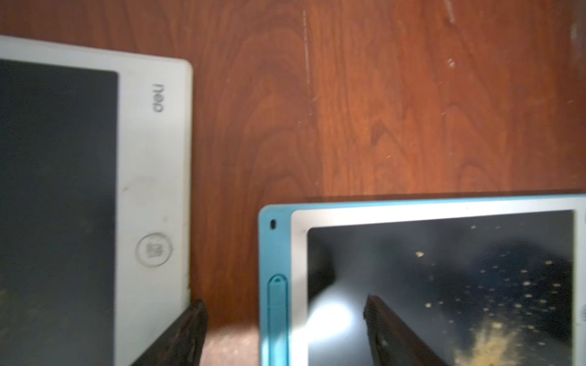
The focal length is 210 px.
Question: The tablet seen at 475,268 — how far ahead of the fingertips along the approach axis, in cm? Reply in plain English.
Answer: Counting only the direction the gripper points, the tablet seen at 475,268 is ahead of the jaw tips by 3.8 centimeters.

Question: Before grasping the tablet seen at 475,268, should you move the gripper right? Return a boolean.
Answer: True

